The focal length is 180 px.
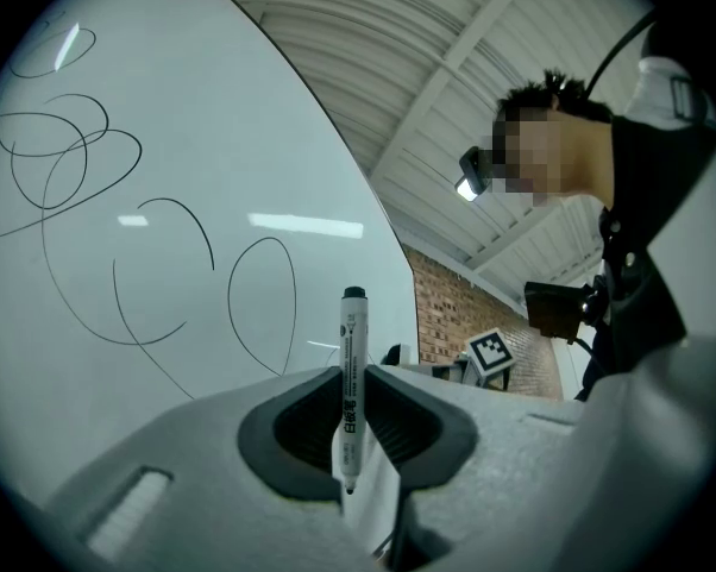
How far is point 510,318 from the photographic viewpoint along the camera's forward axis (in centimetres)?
223.9

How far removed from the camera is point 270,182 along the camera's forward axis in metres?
0.17

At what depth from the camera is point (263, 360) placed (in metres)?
0.13

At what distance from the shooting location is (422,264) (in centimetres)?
165.3

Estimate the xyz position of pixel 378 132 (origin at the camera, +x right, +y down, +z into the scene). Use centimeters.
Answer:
(18.3, -131.9, 125.3)

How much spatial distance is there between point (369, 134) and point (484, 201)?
4.518 feet

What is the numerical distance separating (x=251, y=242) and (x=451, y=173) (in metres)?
1.93

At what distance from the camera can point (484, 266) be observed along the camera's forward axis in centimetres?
216.4

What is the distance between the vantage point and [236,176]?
13.4 centimetres

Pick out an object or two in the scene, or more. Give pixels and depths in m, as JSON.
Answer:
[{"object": "marker", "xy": [351, 387], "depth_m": 0.095}]

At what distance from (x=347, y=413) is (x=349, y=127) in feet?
6.05

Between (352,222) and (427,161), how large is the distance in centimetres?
159.0

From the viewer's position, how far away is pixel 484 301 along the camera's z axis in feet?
6.53

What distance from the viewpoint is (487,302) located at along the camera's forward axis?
2.02 meters

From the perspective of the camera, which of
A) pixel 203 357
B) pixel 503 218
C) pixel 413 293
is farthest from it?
pixel 503 218

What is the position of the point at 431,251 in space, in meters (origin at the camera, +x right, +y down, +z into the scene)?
(0.805, -0.379, 1.877)

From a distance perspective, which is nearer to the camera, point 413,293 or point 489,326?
point 413,293

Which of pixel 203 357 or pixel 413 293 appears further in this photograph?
pixel 413 293
